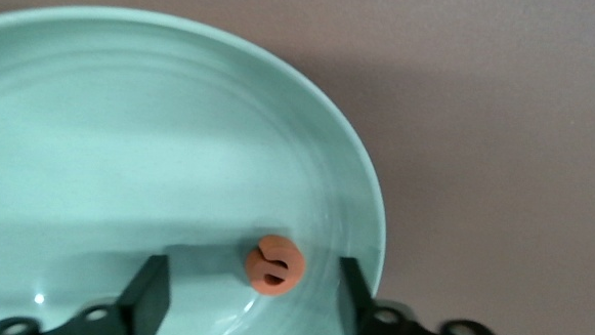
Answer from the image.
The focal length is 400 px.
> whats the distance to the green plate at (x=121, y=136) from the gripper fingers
7.8 centimeters
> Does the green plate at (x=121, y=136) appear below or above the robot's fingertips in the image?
above
